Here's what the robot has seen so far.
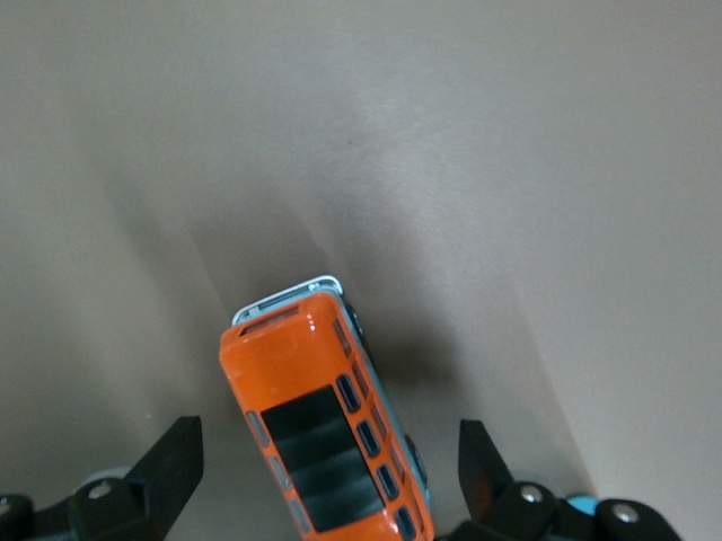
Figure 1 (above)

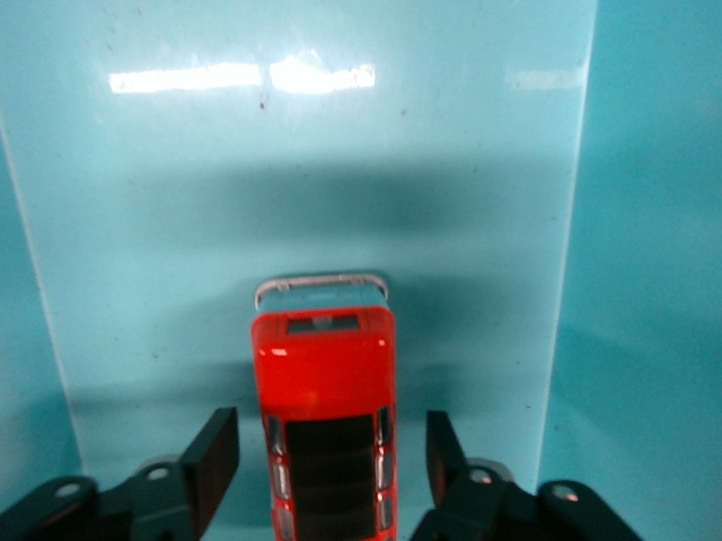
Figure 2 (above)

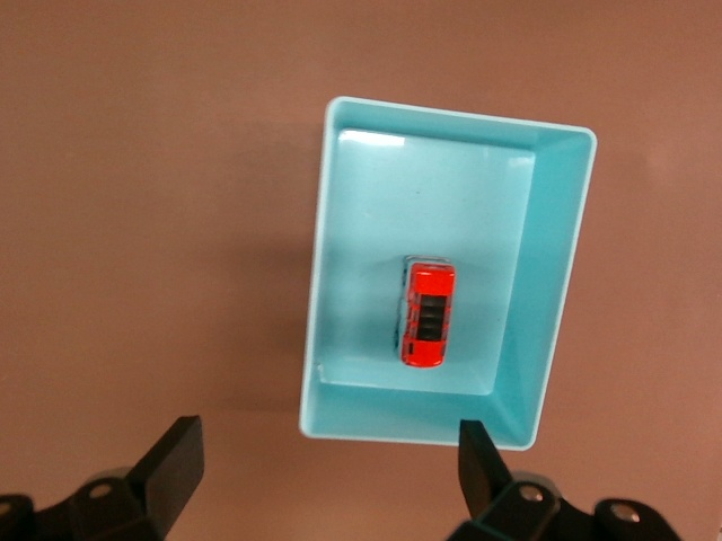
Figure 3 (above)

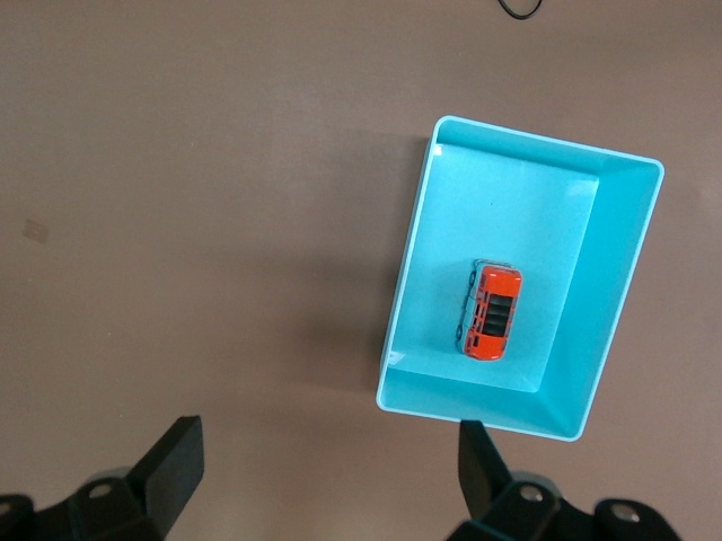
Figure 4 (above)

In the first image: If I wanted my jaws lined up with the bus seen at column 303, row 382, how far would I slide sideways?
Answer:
Left: 0.9cm.
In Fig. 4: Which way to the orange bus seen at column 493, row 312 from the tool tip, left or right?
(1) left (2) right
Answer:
2
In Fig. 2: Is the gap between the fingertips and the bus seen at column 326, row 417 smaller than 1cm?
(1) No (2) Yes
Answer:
1
